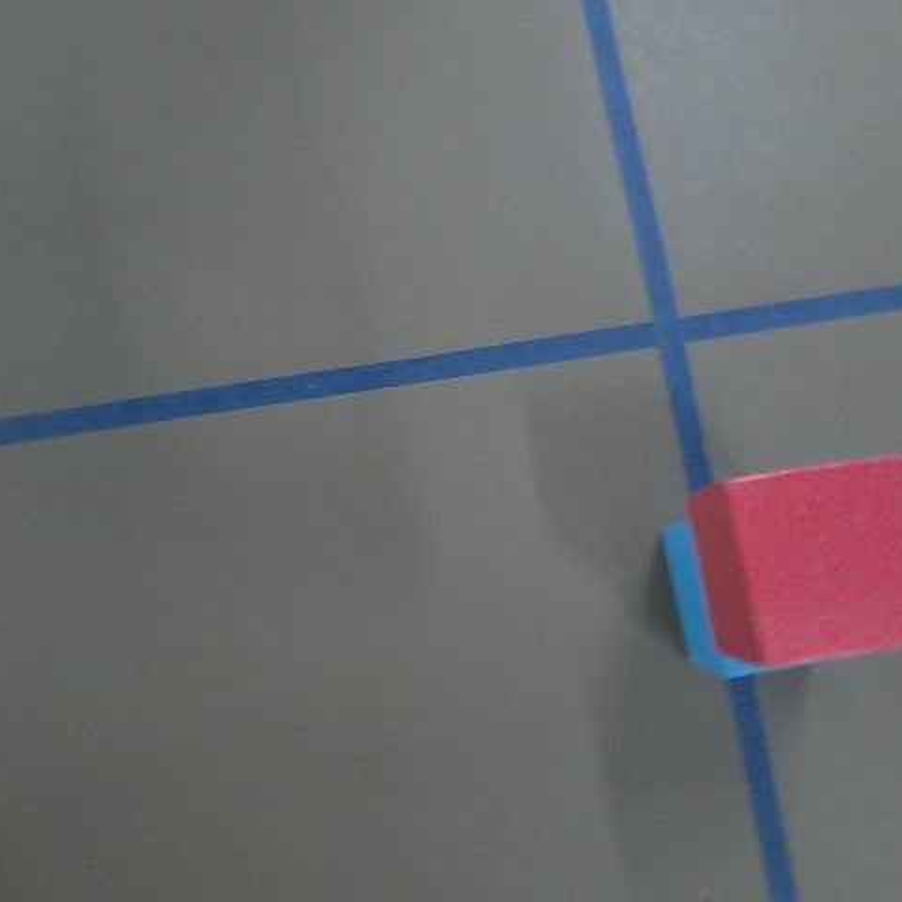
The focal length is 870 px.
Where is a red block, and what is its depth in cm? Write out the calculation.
Location: (818, 555)
Endpoints: (806, 469), (836, 656)
Span in pixels = √((836 - 806)² + (656 - 469)²) = 189 px
Actual span ≈ 4.9 cm
Distance = focal length · actual span / span in pixels = 870 · 4.9 / 189 = 22.6 cm
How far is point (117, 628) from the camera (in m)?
0.315
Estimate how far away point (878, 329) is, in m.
0.328
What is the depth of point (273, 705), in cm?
31.1
